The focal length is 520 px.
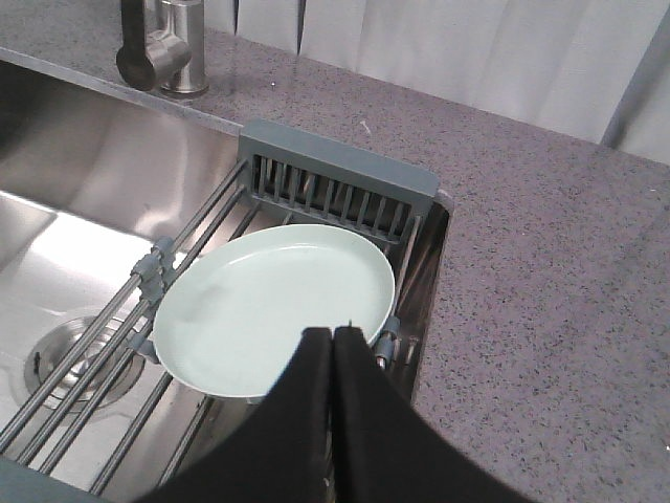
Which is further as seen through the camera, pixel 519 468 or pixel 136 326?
pixel 136 326

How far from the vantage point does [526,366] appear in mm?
349

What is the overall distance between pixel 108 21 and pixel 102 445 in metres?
0.46

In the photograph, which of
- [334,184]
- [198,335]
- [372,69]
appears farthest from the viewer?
[372,69]

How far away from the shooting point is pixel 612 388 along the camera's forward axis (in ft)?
1.13

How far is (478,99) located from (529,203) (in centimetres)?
17.1

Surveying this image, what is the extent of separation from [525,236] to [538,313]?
0.09 meters

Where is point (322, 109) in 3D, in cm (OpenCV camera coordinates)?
(-1.1, -13.3, 55.2)

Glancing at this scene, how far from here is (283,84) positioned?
576mm

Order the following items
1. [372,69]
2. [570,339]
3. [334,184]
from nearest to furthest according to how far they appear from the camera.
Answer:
[570,339] → [334,184] → [372,69]

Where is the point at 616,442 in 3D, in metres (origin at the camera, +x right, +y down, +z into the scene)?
(0.170, 0.126, 0.314)

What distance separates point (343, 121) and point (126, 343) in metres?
0.30

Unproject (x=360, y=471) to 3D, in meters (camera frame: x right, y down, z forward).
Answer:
(0.003, 0.029, 0.064)

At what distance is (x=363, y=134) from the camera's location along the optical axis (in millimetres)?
530

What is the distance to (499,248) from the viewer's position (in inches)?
17.06

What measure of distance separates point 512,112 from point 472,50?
0.283 ft

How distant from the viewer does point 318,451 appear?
0.07 meters

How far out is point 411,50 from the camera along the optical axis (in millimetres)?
589

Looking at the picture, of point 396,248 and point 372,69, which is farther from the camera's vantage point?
point 372,69

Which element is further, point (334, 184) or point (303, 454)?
point (334, 184)

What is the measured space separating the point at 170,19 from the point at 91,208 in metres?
0.28

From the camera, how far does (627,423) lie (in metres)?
0.33

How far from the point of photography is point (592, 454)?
306 mm
